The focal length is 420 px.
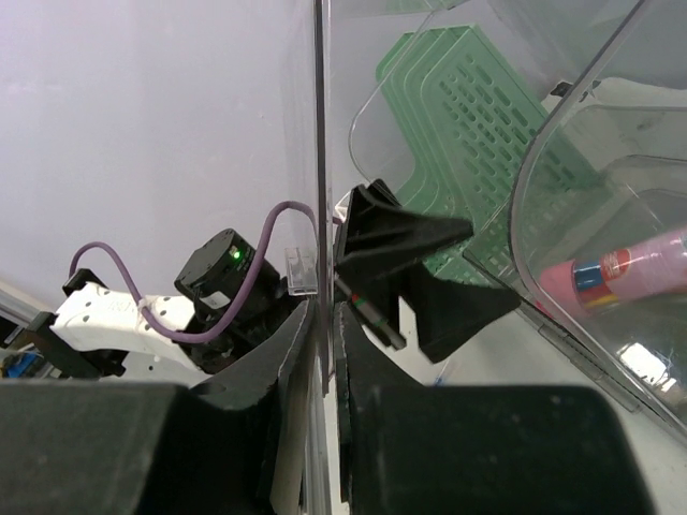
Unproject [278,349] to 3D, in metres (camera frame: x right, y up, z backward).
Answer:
(-0.016, -0.021, -0.101)

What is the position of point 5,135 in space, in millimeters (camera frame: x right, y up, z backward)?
(-601, 228, -739)

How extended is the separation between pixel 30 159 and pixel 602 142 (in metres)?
0.93

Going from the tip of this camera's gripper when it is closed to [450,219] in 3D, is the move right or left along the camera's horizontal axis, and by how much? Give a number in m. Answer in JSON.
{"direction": "right", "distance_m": 0.071}

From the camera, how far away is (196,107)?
0.75m

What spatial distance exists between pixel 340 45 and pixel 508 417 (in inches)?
31.80

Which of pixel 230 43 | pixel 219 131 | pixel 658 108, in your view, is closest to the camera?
pixel 658 108

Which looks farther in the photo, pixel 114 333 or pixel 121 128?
pixel 121 128

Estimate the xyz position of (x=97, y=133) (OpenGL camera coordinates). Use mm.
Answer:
(-446, 236, -752)

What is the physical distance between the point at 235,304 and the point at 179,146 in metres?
0.57

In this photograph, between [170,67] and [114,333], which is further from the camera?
[170,67]

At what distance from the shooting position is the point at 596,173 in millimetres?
531

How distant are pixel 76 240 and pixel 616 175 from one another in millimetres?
937

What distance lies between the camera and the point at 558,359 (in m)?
0.44

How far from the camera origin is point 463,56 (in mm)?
429

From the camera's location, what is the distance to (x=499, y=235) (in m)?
0.53

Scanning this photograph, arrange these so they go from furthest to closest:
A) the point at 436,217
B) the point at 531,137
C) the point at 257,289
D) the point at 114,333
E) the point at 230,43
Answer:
the point at 230,43 → the point at 531,137 → the point at 114,333 → the point at 257,289 → the point at 436,217

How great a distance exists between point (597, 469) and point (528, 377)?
18.83 inches

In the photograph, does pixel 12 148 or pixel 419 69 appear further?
pixel 12 148

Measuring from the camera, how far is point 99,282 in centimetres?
48.8

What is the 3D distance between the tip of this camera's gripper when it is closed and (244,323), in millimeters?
201

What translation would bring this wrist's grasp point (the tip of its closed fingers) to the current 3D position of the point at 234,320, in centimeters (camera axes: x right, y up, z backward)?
(-7.9, -2.8, -18.0)

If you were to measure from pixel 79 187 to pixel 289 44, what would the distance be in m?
0.47

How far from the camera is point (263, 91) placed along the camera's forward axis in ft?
2.46

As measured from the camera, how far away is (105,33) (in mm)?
687

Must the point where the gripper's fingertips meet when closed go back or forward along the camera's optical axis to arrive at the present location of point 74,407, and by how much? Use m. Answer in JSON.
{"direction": "back", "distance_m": 0.117}

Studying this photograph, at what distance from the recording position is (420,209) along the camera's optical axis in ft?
2.70
